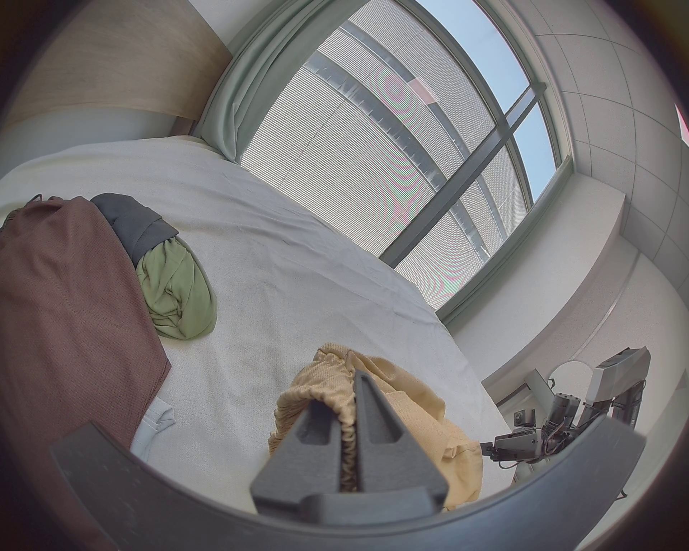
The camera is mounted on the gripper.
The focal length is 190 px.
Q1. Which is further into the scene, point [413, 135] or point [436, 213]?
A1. Point [436, 213]

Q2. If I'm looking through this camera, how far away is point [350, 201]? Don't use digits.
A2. One hundred twenty-three centimetres

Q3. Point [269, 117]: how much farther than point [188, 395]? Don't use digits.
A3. Sixty-five centimetres

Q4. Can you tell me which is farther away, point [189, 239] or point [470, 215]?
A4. Point [470, 215]

